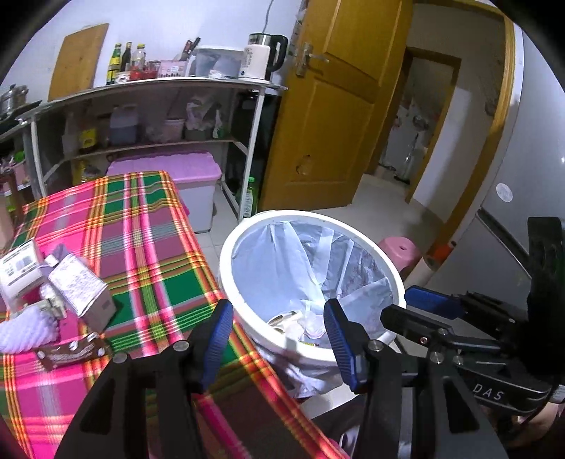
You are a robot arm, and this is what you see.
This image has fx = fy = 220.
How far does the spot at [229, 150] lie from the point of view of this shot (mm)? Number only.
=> 1210
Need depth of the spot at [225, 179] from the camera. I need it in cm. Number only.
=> 134.6
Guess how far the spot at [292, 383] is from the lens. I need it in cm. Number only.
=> 20.6
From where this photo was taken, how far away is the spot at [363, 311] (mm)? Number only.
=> 313
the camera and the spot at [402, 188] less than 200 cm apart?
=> No
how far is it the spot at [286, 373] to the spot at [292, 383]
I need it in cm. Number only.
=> 2.4
